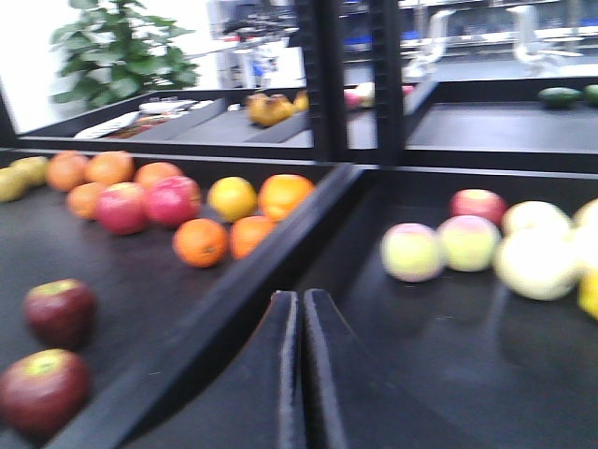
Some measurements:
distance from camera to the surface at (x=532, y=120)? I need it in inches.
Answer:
49.9in
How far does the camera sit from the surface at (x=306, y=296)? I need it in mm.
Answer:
120mm
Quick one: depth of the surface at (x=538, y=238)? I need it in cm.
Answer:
55.4cm
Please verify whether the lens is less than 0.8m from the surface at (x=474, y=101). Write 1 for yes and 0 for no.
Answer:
0
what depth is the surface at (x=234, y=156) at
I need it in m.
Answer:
1.126m
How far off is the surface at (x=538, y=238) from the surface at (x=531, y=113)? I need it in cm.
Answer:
91.7cm
